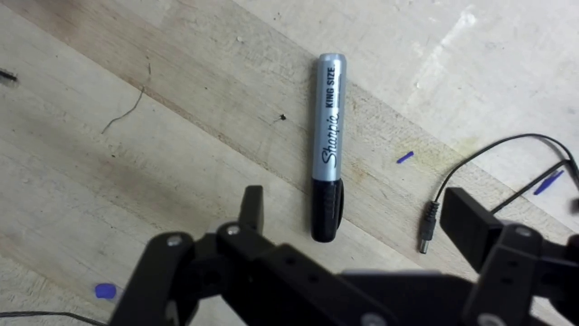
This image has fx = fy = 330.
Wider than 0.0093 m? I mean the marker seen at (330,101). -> Yes
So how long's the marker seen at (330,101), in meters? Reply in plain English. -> The object referred to as the marker seen at (330,101) is roughly 0.138 m long.
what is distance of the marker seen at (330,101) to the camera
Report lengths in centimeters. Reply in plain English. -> The camera sees the marker seen at (330,101) at a depth of 23.0 cm.
